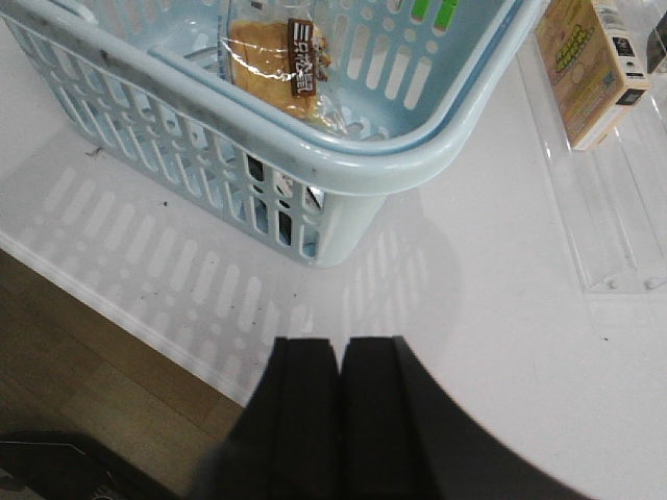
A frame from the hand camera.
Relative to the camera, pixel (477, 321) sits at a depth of 39.4 cm.
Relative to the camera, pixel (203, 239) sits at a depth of 39.7 cm.
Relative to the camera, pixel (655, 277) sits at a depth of 40.3 cm.
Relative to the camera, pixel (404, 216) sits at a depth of 43.1 cm.
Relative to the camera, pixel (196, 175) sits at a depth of 34.8 cm.
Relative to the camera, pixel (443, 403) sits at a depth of 8.7 cm.
